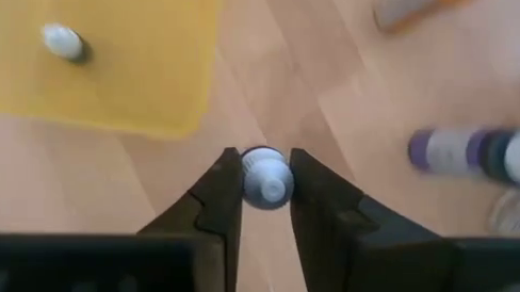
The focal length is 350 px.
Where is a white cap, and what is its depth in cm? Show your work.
Pixel: (265, 184)
Edges: (266, 147), (269, 208)
Apparent span = √((269 - 266)² + (208 - 147)²) = 61 px
Real span ≈ 1.7 cm
Distance from the camera = focal length × real span / apparent span = 350 × 1.7 / 61 = 9.8 cm
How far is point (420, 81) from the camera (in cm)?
26.1
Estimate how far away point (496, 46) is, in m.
0.27
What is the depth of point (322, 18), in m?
0.26
